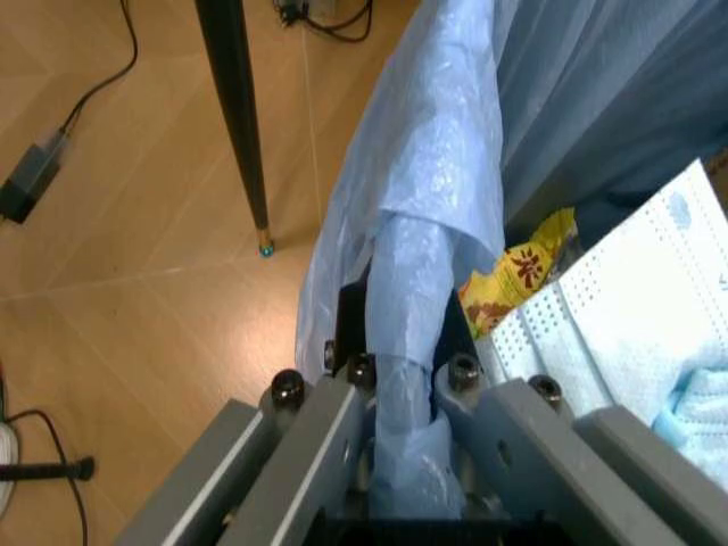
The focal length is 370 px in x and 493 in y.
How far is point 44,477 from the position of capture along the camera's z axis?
2.059 ft

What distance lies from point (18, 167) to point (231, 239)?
43.9 centimetres

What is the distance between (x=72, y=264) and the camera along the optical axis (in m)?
0.74

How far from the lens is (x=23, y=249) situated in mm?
742

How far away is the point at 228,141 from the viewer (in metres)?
0.81

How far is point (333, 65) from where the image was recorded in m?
0.86

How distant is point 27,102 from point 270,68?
53.1 cm

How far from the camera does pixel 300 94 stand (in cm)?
84.2

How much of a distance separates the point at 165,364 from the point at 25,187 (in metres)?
0.40

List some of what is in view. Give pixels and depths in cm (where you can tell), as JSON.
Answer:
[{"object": "white mask", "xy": [614, 307]}, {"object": "black table leg", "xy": [238, 126], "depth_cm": 46.1}]

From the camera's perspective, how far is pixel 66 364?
2.320 ft

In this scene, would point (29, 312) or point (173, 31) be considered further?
point (173, 31)

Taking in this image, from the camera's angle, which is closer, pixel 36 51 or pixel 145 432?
pixel 145 432

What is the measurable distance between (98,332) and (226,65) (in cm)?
56.1

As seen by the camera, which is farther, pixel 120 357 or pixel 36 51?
pixel 36 51

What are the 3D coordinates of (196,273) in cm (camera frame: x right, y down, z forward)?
(-33.9, -0.3, 75.3)

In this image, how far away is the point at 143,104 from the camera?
0.81m

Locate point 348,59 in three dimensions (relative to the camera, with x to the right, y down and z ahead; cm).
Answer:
(-3.0, -38.2, 86.5)
